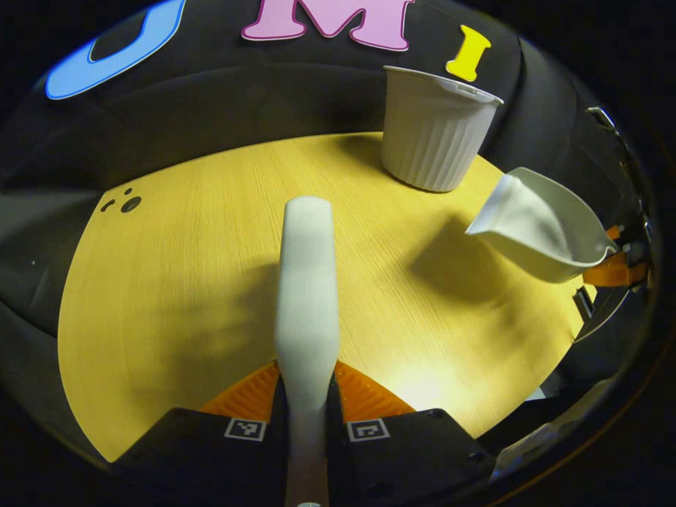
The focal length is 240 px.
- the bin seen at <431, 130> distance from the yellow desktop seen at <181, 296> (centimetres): 42.3
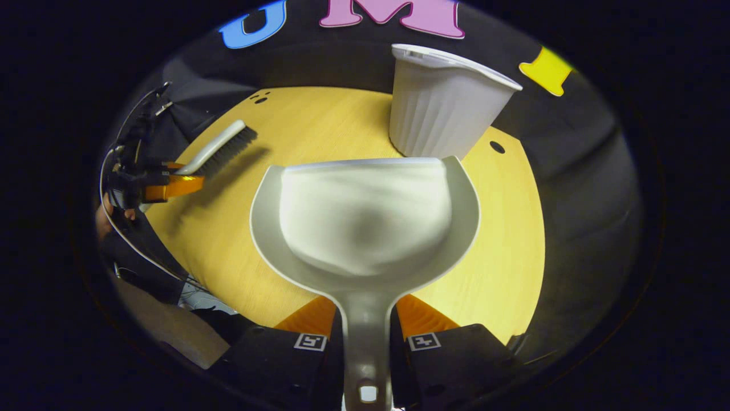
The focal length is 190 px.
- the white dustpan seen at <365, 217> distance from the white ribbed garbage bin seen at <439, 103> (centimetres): 19.6
